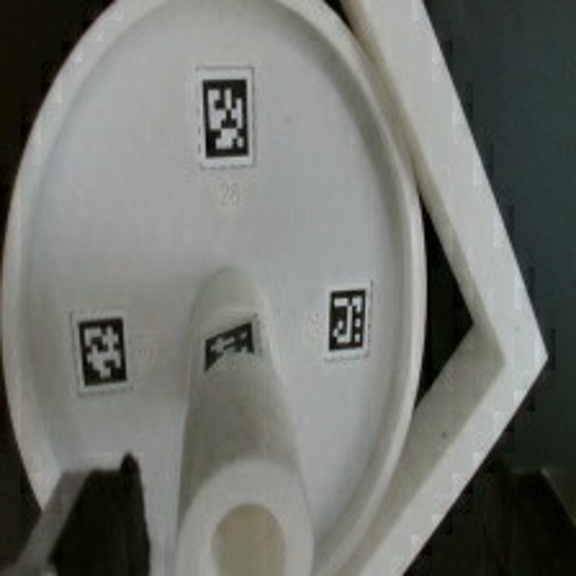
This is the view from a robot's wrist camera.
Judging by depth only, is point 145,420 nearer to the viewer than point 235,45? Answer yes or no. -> no
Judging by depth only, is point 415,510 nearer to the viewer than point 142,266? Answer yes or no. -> no
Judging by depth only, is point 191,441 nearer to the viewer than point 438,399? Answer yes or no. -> yes
